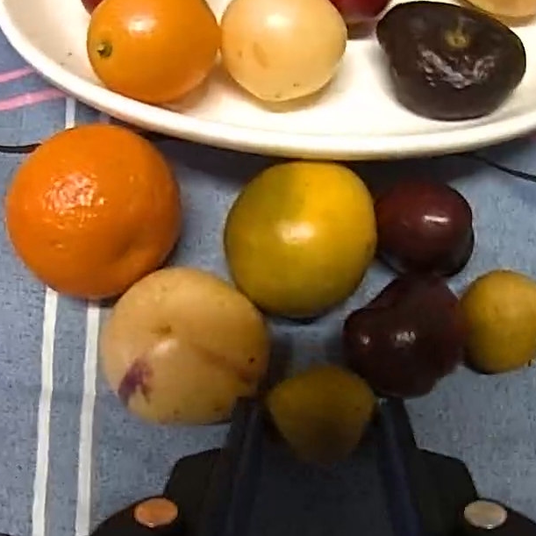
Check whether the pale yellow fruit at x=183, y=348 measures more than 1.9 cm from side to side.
yes
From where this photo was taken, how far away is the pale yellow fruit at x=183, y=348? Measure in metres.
Maybe 0.11 m.
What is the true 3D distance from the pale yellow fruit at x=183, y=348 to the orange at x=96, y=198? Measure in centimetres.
Close to 4 cm.
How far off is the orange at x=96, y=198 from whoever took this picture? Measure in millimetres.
115 mm or so.
